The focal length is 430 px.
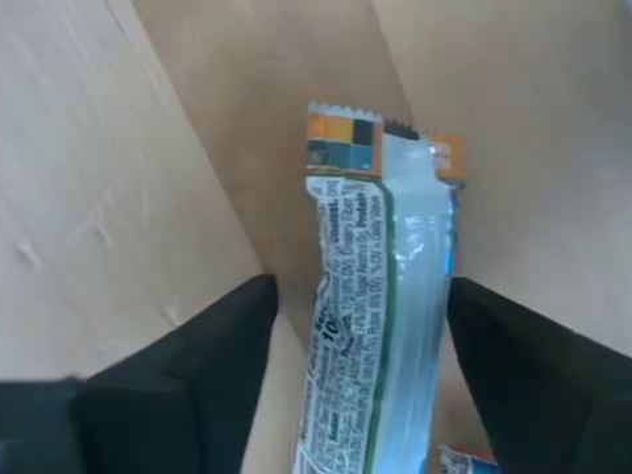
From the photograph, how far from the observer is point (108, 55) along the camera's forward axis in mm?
89

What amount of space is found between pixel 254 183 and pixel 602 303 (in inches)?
4.01

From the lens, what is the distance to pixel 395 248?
0.08 metres

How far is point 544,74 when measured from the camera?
0.10 meters

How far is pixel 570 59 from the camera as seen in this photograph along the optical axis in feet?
0.33

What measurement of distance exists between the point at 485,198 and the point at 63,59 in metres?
0.10

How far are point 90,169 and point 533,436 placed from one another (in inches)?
4.05

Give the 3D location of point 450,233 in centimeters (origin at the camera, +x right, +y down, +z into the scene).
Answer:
(2.7, -0.1, 8.6)

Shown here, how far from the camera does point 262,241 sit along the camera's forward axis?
4.05 inches

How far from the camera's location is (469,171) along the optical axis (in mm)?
104

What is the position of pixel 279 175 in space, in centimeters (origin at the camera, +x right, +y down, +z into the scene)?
(-0.8, -1.4, 9.9)

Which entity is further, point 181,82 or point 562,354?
point 181,82

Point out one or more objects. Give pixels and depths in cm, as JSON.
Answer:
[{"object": "silver-white granola bar", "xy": [378, 265], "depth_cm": 8.1}]

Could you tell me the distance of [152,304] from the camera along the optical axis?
0.10m

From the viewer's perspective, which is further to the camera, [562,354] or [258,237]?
[258,237]

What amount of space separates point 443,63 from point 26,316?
0.377 feet

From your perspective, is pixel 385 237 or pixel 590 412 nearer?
pixel 590 412

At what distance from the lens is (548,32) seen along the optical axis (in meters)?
0.10
